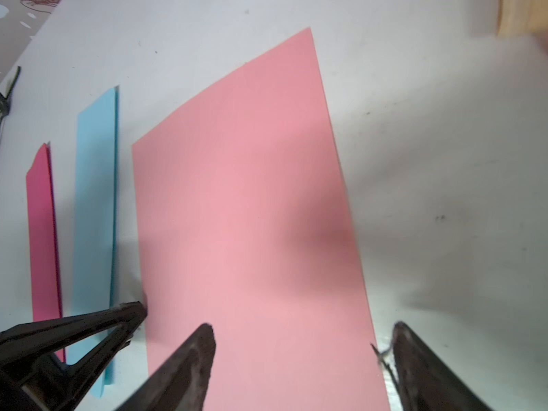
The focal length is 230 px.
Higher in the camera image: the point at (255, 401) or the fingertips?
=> the fingertips
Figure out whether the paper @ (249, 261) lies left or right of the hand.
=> left
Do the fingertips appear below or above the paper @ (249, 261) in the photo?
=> below
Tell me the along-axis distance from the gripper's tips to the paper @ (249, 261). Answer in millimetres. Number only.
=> 64
